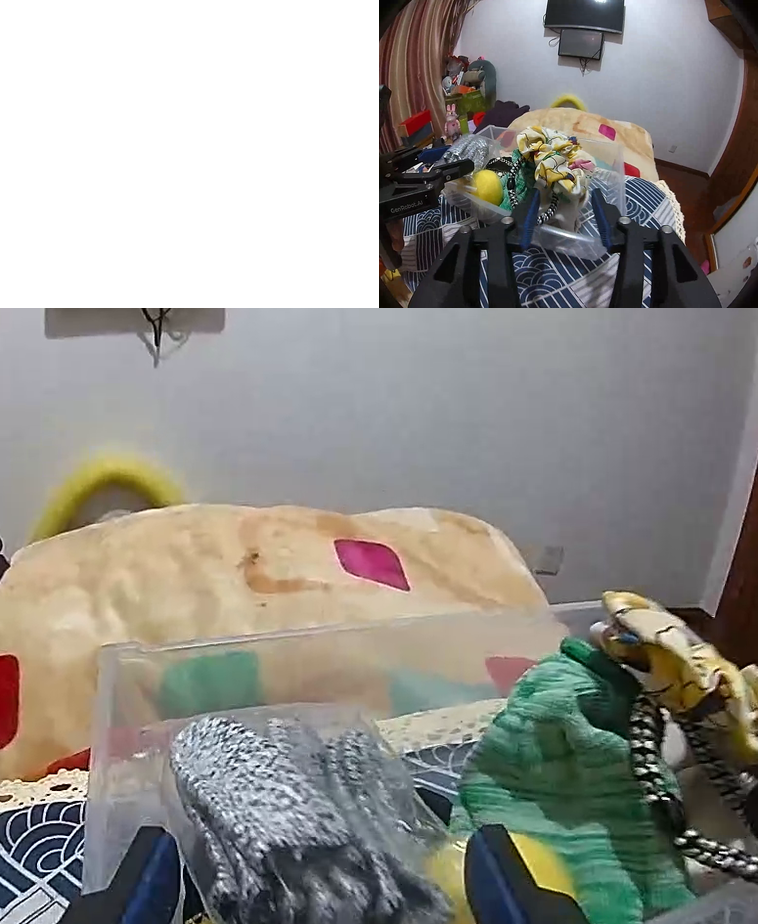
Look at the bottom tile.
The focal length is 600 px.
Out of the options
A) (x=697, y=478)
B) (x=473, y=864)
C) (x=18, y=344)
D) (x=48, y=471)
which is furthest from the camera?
(x=697, y=478)

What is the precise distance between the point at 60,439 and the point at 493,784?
1.375m

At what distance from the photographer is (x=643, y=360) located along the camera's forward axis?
1636 mm

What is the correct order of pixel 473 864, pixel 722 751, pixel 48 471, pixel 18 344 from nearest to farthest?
pixel 473 864, pixel 722 751, pixel 18 344, pixel 48 471

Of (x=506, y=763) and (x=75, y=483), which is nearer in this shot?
(x=506, y=763)

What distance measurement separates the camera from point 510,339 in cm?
148.0

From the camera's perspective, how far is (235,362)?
128.6 centimetres

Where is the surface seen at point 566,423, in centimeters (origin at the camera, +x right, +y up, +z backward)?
(55.5, 57.2, -165.3)

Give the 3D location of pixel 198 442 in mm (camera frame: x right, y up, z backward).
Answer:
(-418, 422, -1340)

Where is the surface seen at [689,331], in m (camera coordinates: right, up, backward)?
(1.030, 0.959, -1.638)

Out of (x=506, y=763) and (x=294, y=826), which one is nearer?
(x=294, y=826)

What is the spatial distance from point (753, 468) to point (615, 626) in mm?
2288

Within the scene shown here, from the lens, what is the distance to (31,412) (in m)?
1.157

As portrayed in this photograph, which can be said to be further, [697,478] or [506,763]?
[697,478]

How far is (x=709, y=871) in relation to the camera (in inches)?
5.28

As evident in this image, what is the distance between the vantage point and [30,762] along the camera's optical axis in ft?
1.432

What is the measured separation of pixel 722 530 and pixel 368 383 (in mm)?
1533

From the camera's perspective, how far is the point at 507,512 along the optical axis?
1.723m

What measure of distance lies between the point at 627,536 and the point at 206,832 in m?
2.036

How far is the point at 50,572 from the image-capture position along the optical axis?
0.594 m

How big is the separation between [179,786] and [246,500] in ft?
4.545

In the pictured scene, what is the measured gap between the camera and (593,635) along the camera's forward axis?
16.7 cm

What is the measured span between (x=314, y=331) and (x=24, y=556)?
94.6 cm
